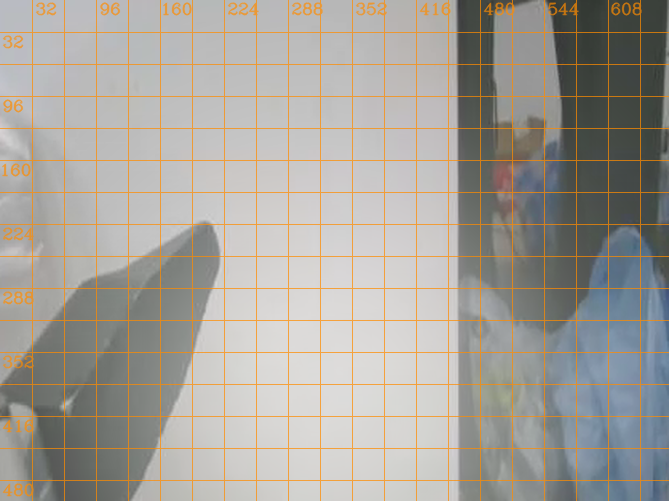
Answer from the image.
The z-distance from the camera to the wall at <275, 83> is 41.2 cm.
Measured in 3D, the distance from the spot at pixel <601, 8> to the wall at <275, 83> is 58.0 cm.
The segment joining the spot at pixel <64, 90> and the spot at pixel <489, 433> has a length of 57.7 cm.
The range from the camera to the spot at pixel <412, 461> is 49.3 cm.
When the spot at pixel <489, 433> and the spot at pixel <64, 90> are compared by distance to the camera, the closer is the spot at pixel <64, 90>.
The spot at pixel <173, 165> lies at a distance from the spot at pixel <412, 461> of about 29.5 cm.
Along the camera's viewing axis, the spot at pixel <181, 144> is 41.3 cm out.
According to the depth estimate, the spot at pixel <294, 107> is 41.7 cm from the camera.
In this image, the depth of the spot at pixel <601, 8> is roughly 73.5 cm.
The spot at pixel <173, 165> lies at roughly 41.5 cm from the camera.
